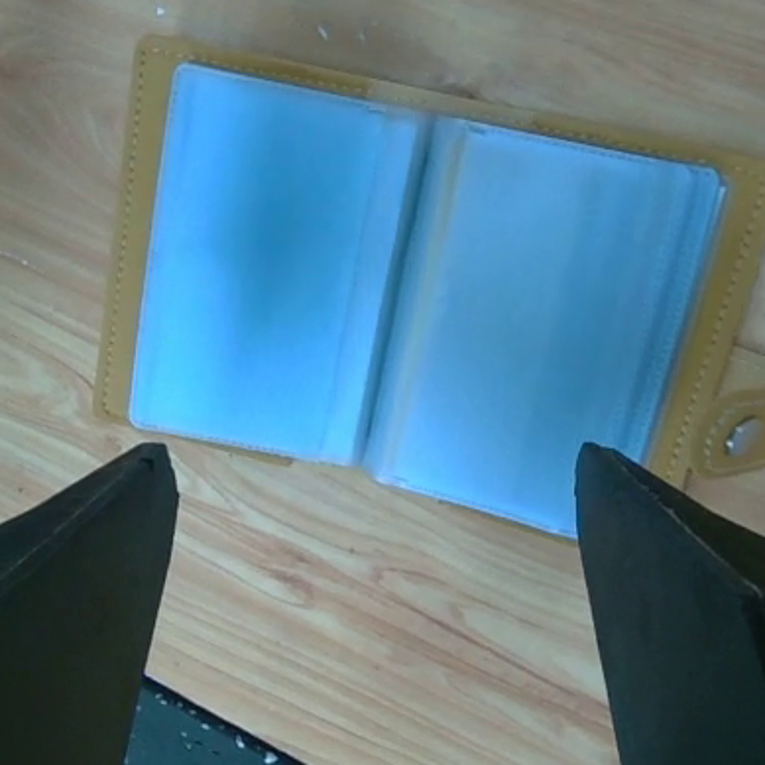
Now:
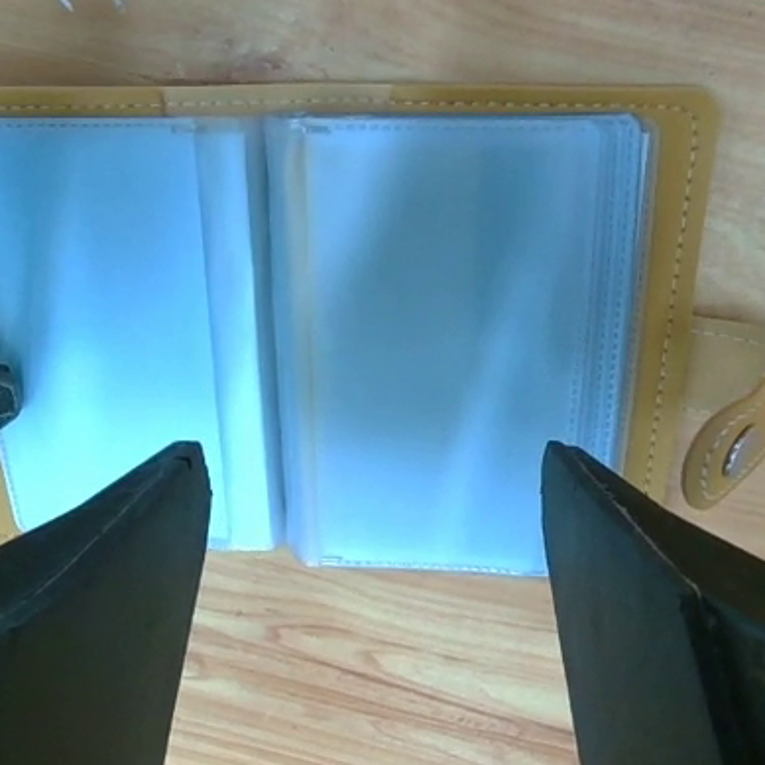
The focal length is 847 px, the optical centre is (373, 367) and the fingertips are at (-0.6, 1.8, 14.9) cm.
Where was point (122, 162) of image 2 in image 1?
[319, 130]
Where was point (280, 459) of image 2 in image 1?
[376, 392]
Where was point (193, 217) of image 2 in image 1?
[361, 185]
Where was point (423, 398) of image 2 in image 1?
[512, 365]
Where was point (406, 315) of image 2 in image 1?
[506, 294]
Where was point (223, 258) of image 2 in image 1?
[375, 220]
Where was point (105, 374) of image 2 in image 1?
[245, 300]
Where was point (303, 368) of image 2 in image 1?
[416, 323]
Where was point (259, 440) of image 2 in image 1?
[363, 374]
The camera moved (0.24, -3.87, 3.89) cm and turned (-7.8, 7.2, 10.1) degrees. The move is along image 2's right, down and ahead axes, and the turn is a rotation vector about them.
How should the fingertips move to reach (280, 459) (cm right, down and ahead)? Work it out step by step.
Match in image 1: (376, 392)
Lens distortion: small
Corrected for the turn = (376, 392) rotated by (7.8, -7.2, -10.1) degrees = (263, 285)
Parallax in y = 285 - 459 = -174 px
Pixels from centre = 285 - 367 = -82 px
Depth = (focal length · move down - pixels from centre · move ahead) / parallax = (847 · (-3.87) - (-82) · 3.89) / (-174) = (-3277.89 - (-318.98)) / (-174) = -2958.91 / (-174) = 17.0 cm
Right of the camera = (x - centre x) · depth / focal length = (280 - 373) · 17.0 / 847 = -1.9 cm
Down from the camera = (y - centre y) · depth / focal length = (459 - 367) · 17.0 / 847 = 1.8 cm
Offset = (right, down, depth) - fingertips = (-1.9, 1.8, 17.0) - (-0.6, 1.8, 14.9) = (-1.3, 0.0, 2.1) cm
If I closed now, would that point be between the fingertips? maybe
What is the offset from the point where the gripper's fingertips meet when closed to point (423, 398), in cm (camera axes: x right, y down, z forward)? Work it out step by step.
Match in image 1: (512, 365)
Lens distortion: small
Corrected for the turn = (512, 365) rotated by (7.8, -7.2, -10.1) degrees = (393, 235)
Parallax in y = 235 - 398 = -163 px
Pixels from centre = 235 - 367 = -132 px
Depth = (focal length · move down - pixels from centre · move ahead) / parallax = (847 · (-3.87) - (-132) · 3.89) / (-163) = (-3277.89 - (-513.48)) / (-163) = -2764.41 / (-163) = 17.0 cm
Right of the camera = (x - centre x) · depth / focal length = (423 - 373) · 17.0 / 847 = 1.0 cm
Down from the camera = (y - centre y) · depth / focal length = (398 - 367) · 17.0 / 847 = 0.6 cm
Offset = (right, down, depth) - fingertips = (1.0, 0.6, 17.0) - (-0.6, 1.8, 14.9) = (1.6, -1.2, 2.1) cm
If I closed now, would that point be between the fingertips? no
